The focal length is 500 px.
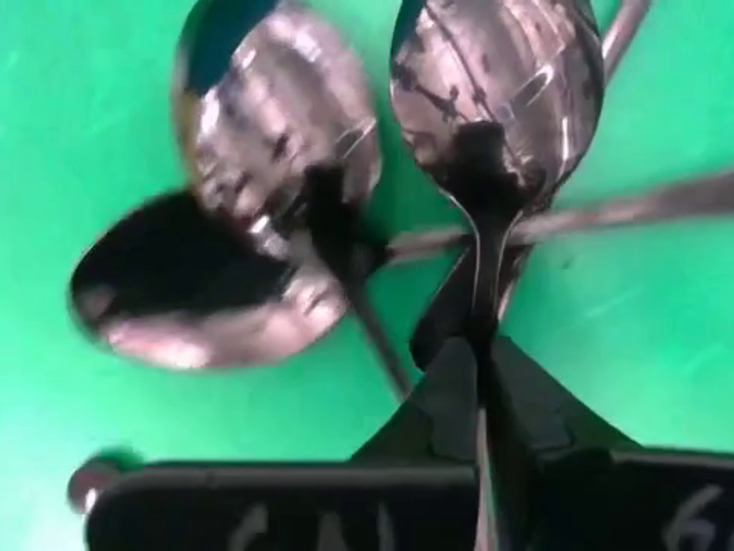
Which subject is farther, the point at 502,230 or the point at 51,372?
the point at 51,372

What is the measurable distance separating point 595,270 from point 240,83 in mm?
79

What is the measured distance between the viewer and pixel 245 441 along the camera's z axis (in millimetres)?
122

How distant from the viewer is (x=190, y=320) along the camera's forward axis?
0.354 ft

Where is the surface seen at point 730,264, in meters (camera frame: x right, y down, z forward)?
(0.074, -0.002, 0.094)

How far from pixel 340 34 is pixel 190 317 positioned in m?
0.07

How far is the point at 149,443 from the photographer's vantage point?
0.12m

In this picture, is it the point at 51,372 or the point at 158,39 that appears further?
the point at 51,372

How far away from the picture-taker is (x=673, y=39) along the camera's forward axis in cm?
8.6

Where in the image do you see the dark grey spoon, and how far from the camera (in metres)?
(493, 107), 0.089 metres

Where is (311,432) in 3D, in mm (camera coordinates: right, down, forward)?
(-13, 37, 119)

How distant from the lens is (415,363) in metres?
0.11

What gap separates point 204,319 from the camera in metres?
0.11

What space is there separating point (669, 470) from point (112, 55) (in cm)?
11.5

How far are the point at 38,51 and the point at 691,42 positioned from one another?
0.13 meters

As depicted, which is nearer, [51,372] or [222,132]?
[222,132]

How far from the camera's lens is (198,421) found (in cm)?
12.1

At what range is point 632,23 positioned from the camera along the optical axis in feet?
0.28
